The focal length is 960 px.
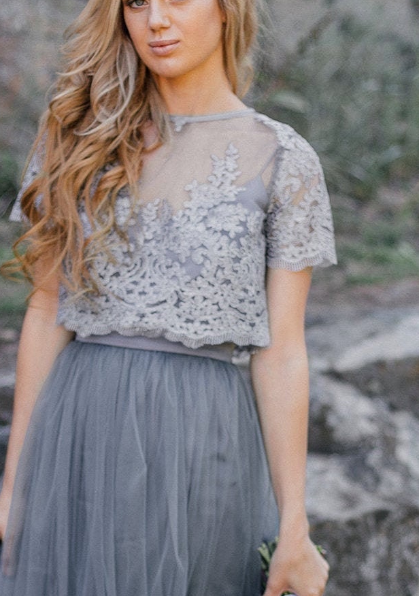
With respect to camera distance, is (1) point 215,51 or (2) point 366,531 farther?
(2) point 366,531

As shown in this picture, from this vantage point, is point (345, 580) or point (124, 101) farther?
point (345, 580)

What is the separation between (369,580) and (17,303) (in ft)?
5.62

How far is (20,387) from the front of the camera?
2.08 metres

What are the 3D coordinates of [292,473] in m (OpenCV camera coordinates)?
(0.17, 0.36, 1.93)

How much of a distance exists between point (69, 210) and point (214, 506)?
2.24 ft

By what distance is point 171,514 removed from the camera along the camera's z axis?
1.84 meters

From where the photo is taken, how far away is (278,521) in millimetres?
2116

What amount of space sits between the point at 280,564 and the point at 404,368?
164 cm

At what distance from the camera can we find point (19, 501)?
200cm

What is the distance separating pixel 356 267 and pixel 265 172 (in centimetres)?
236

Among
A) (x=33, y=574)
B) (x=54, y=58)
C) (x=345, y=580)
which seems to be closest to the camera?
(x=33, y=574)

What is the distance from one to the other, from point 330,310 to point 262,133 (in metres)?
1.81

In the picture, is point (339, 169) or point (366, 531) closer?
point (366, 531)

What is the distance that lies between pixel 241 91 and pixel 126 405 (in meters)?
0.78

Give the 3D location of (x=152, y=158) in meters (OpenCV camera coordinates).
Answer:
(-0.12, -0.29, 2.06)

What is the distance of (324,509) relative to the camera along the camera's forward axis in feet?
9.53

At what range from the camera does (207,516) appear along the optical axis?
6.27ft

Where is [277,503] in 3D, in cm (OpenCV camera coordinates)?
(14, 42, 195)

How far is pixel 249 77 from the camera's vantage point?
2.30 metres

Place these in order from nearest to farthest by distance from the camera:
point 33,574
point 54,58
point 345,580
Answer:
point 33,574, point 345,580, point 54,58

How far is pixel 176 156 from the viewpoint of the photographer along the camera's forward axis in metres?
2.04

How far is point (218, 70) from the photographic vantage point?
6.93 ft
